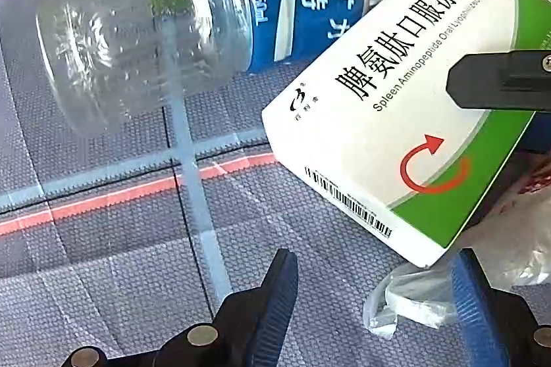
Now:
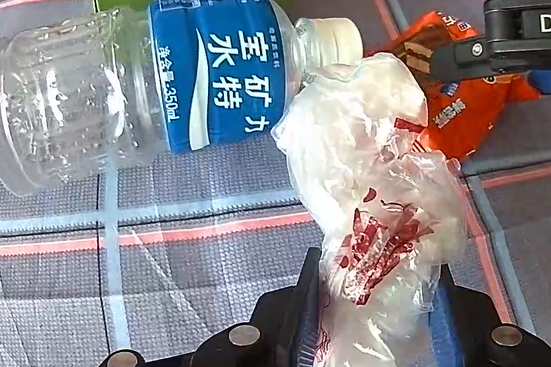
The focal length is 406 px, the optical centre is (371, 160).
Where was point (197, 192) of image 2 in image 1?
hidden
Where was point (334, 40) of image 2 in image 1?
out of view
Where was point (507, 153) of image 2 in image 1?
hidden
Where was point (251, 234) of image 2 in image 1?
hidden
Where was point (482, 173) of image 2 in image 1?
hidden
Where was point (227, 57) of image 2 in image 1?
out of view
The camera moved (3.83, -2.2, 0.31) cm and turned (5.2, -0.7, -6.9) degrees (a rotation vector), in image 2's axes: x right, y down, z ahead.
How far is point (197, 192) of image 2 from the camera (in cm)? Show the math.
Same point in image 1: hidden, so can't triangulate
Depth ≈ 15.9 cm
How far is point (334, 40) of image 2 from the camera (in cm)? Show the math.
Same point in image 1: out of view, so can't triangulate
Depth ≈ 16.1 cm
